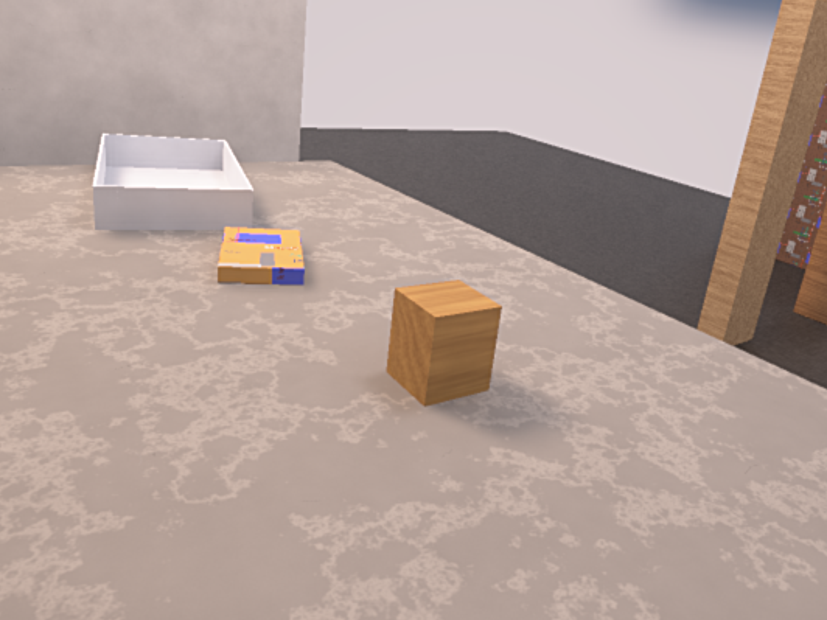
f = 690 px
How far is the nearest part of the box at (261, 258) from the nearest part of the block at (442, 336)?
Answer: 6 in
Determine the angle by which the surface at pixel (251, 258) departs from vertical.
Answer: 90 deg
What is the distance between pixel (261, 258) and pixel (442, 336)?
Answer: 9 in
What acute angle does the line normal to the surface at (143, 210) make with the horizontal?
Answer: 0 deg
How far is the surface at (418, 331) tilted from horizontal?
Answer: 90 deg
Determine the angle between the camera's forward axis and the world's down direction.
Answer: 67 deg
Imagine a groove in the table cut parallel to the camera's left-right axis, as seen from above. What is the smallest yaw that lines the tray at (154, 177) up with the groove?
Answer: 70 deg
